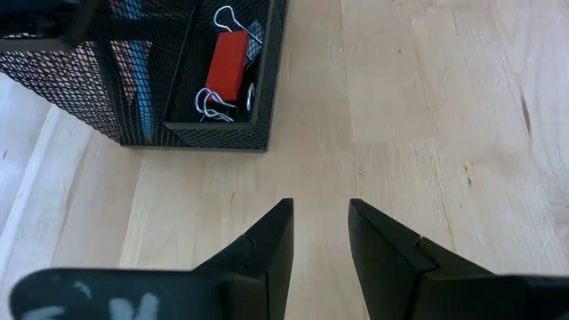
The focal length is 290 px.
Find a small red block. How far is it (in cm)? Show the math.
Pixel: (229, 54)
Opposite edges: (211, 61), (244, 67)
Size in the image = √((244 − 211)² + (67 − 61)²) = 34 px
True size ≈ 2.1 cm
Depth = focal length × true size / size in the image = 290 × 2.1 / 34 = 17.9 cm
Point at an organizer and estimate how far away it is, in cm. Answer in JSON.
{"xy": [119, 71], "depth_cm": 14.4}
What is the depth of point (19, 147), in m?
0.216
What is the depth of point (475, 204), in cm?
15.0
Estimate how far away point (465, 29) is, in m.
0.192
